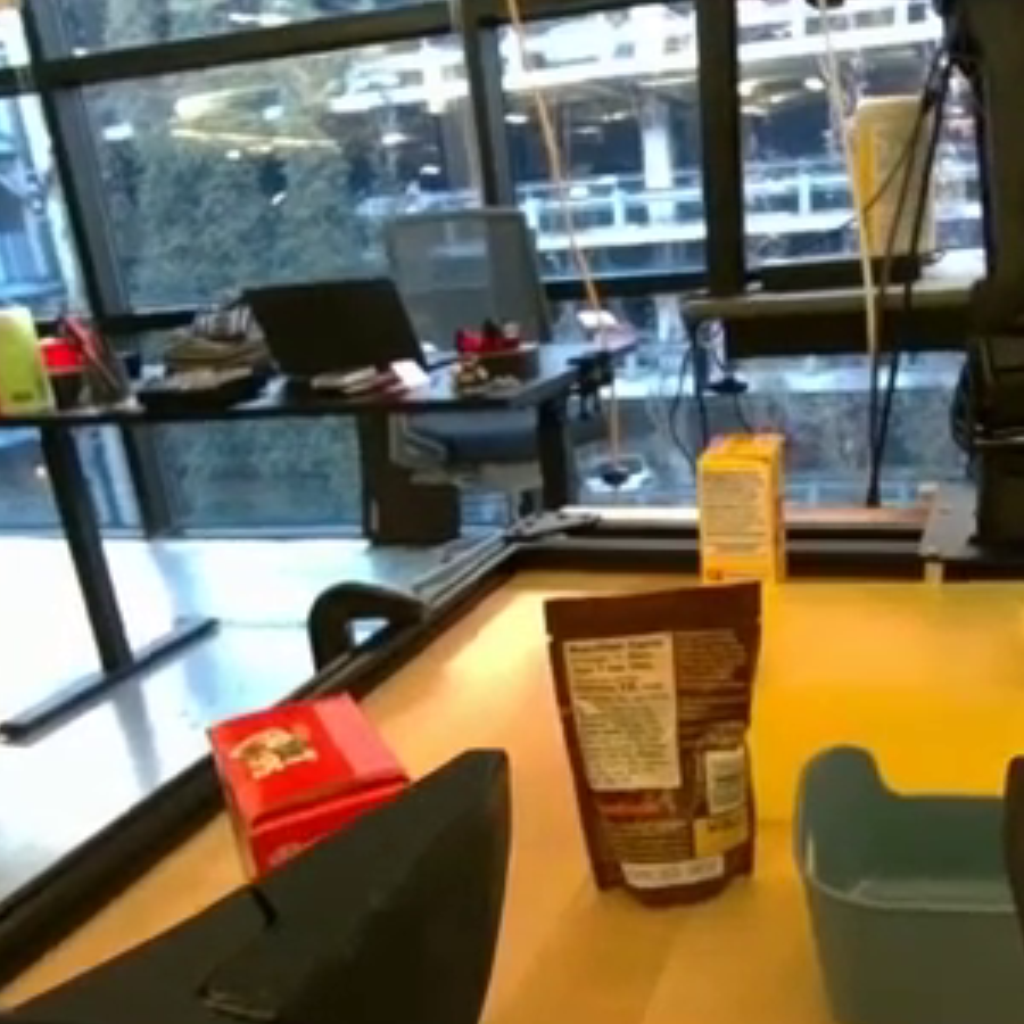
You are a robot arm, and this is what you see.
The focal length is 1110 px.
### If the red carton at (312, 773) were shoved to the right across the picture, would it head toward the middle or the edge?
The middle.

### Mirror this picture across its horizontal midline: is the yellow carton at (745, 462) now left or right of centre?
Right.

